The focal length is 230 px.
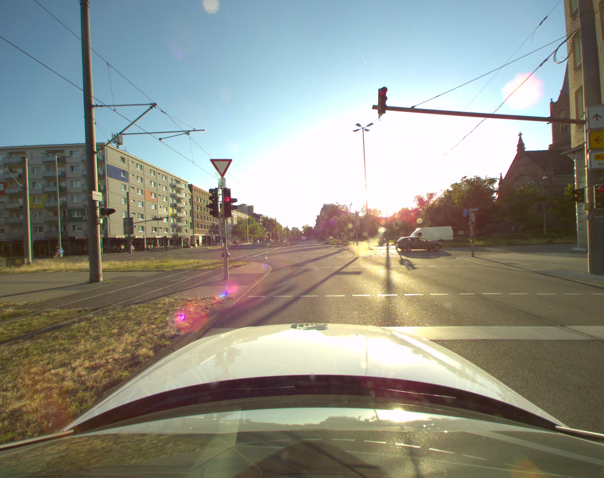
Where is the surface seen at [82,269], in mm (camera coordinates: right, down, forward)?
(-12699, 1785, 12802)

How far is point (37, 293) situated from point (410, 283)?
38.9 ft

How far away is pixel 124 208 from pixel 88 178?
48.4 meters

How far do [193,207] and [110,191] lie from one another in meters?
31.2

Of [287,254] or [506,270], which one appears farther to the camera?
[287,254]

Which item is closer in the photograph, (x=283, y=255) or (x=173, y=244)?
(x=283, y=255)

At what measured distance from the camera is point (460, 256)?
17024 mm

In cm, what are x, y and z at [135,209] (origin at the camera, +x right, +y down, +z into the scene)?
(-3792, -608, 5026)

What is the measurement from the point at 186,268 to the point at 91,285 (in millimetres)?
4715

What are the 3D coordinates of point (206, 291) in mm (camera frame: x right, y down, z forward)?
(-2932, 1554, 6612)

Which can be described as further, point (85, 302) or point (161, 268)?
point (161, 268)

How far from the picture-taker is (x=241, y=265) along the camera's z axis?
43.1 ft

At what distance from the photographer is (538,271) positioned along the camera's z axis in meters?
9.46

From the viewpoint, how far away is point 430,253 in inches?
787

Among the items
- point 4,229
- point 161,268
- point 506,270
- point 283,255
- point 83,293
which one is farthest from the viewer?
point 4,229

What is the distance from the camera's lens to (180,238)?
67753 millimetres

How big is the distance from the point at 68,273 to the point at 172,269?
194 inches

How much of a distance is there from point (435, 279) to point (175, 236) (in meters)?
69.9

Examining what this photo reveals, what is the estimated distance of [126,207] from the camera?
47.9 meters

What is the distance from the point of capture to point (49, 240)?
43.3 metres

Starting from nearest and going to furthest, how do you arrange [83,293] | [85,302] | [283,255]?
[85,302] < [83,293] < [283,255]

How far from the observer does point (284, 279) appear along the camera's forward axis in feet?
27.7

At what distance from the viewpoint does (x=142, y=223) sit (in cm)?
5210
